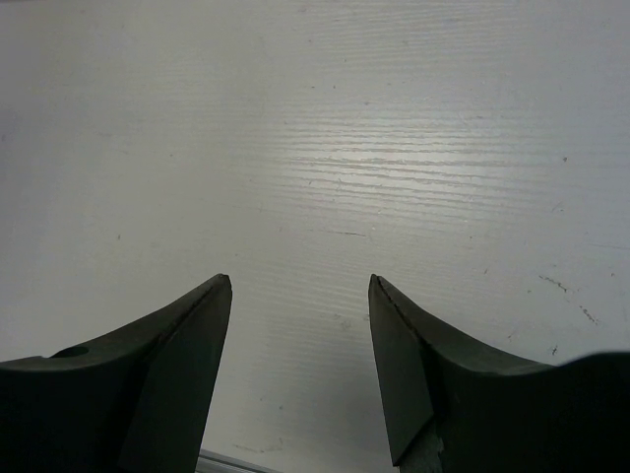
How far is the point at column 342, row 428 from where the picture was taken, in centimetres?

23.2 centimetres

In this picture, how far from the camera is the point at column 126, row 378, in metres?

0.068 metres

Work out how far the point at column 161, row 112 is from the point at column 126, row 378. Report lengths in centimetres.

25.0 centimetres

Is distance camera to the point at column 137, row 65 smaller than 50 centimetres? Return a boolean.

true

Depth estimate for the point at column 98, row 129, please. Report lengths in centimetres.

29.0 centimetres

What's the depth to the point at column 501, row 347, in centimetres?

21.0 centimetres

